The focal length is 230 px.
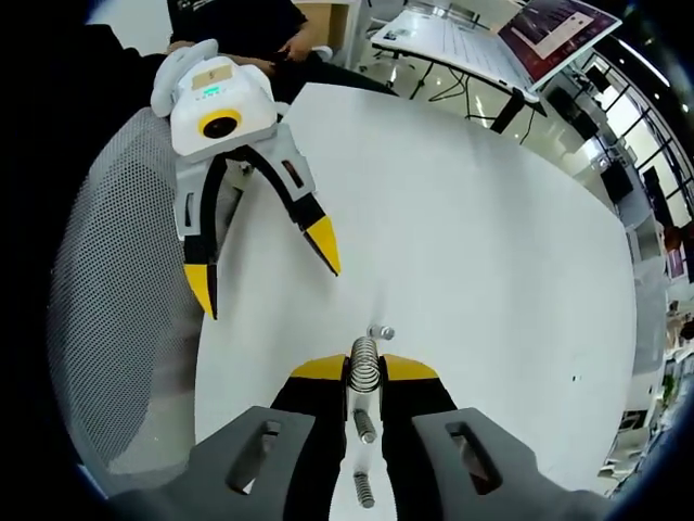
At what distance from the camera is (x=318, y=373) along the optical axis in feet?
0.28

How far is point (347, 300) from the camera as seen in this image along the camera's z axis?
0.24 meters

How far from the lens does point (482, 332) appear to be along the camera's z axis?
244 mm

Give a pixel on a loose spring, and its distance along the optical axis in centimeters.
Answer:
(365, 366), 10.7 centimeters

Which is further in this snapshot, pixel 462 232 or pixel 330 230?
pixel 462 232

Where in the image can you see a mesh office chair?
(120, 282)

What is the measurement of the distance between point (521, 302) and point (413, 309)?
0.568ft

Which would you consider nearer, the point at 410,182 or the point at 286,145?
the point at 286,145

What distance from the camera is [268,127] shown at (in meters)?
0.13

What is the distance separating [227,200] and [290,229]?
92 millimetres

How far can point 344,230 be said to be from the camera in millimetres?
263

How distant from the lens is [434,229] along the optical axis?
0.914ft

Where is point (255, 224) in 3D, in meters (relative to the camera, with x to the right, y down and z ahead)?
(-0.119, -0.039, 0.253)

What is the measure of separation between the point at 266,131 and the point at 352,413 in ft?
0.87

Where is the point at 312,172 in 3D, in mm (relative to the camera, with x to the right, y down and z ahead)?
(-57, -112, 284)

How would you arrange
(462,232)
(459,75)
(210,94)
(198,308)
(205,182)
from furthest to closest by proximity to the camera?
(459,75) > (462,232) > (198,308) > (205,182) > (210,94)

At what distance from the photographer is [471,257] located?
0.897ft

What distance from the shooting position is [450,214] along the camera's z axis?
290 millimetres

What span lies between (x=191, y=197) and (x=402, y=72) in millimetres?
2458
